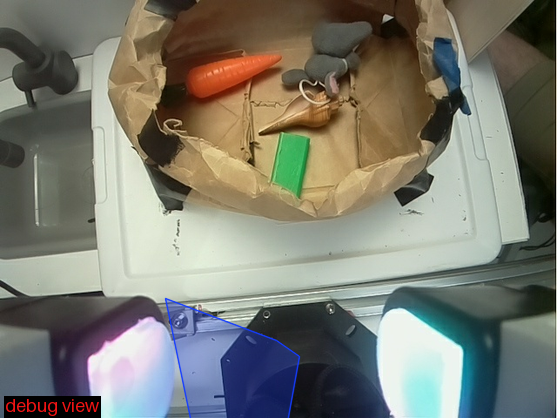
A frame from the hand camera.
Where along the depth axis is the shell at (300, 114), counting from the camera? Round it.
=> Roughly 27 centimeters from the viewpoint.
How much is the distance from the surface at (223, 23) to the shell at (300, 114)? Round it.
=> Just about 13 centimeters.
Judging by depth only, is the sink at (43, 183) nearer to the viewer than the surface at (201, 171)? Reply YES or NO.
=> NO
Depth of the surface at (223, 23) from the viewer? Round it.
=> Looks like 29 centimeters.
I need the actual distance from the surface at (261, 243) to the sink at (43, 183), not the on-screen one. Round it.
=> That's roughly 27 centimeters.
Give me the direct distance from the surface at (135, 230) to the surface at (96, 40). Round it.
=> 22 centimeters or so.
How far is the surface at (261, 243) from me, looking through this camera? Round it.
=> Roughly 29 centimeters from the viewpoint.
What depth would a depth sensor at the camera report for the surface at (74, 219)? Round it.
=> About 33 centimeters.
